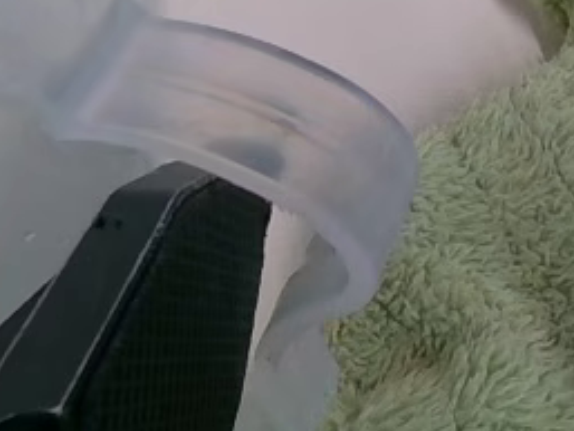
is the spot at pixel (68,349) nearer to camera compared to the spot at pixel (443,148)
Yes
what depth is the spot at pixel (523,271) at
Approx. 5.0 inches
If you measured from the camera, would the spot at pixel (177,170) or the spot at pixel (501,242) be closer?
The spot at pixel (177,170)
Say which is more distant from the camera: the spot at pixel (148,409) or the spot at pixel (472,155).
The spot at pixel (472,155)
